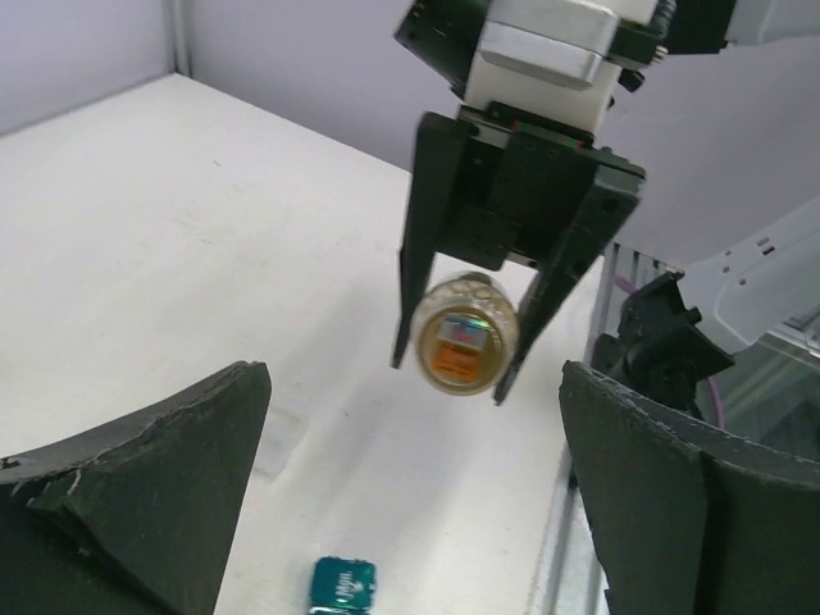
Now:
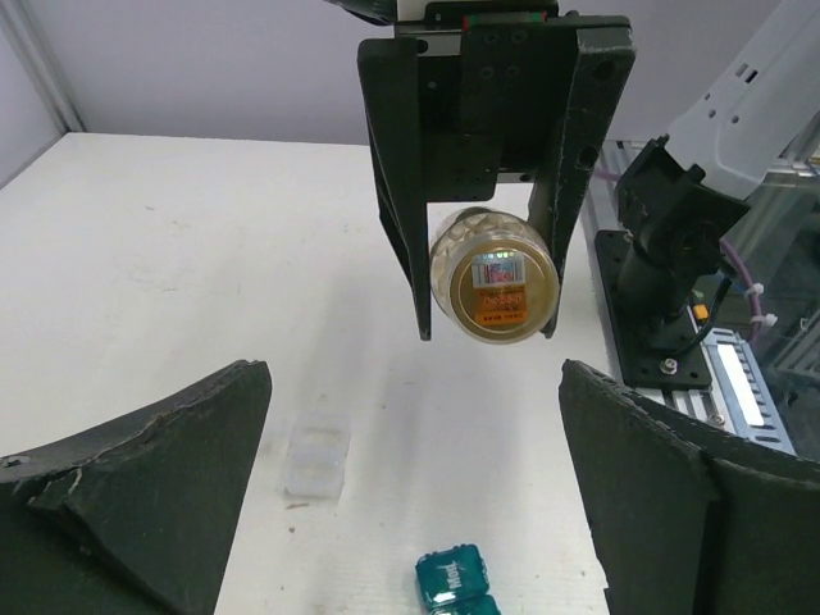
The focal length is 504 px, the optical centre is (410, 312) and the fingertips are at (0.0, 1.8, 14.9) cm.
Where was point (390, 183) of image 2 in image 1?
[410, 228]
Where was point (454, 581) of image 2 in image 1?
[342, 588]
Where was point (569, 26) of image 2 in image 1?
[594, 160]
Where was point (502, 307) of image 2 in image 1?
[456, 362]
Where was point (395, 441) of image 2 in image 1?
[344, 448]
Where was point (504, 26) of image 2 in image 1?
[543, 140]
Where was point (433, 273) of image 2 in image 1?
[421, 312]
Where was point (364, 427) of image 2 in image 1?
[322, 425]
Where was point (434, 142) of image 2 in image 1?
[460, 209]
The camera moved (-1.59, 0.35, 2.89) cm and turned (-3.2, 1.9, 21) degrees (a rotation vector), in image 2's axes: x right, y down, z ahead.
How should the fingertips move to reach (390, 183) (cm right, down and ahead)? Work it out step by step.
In image 1: (410, 228)
Lens distortion: small
With the camera's turn undone = (410, 228) rotated by (3.2, -1.9, -21) degrees = (358, 208)
Shift in x = 358 − 390 = -32 px
Pixels from centre = 358 − 410 = -52 px
Depth = (focal length × move right − pixels from centre × move ahead) ÷ shift = (504 × (-1.59) − (-52) × 2.89) ÷ (-32) = (-801.36 − (-150.28)) ÷ (-32) = -651.08 ÷ (-32) = 20.3 cm
Right of the camera = (x − centre x) × depth ÷ focal length = (390 − 410) × 20.3 ÷ 504 = -0.8 cm
Down from the camera = (y − centre y) × depth ÷ focal length = (183 − 312) × 20.3 ÷ 504 = -5.2 cm
Offset = (right, down, depth) − fingertips = (-0.8, -5.2, 20.3) − (0.0, 1.8, 14.9) = (-0.8, -7.0, 5.4) cm
Between the fingers? no
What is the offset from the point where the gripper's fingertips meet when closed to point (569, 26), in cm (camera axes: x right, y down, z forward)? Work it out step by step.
In image 1: (594, 160)
Lens distortion: small
With the camera's turn undone = (594, 160) rotated by (3.2, -1.9, -21) degrees = (507, 77)
Shift in x = 507 − 569 = -62 px
Pixels from centre = 507 − 410 = 97 px
Depth = (focal length × move right − pixels from centre × move ahead) ÷ shift = (504 × (-1.59) − 97 × 2.89) ÷ (-62) = (-801.36 − 280.33) ÷ (-62) = -1081.69 ÷ (-62) = 17.4 cm
Right of the camera ≈ 5.6 cm
Down from the camera ≈ -10.0 cm
Offset = (right, down, depth) − fingertips = (5.6, -10.0, 17.4) − (0.0, 1.8, 14.9) = (5.6, -11.8, 2.5) cm
Between the fingers? no
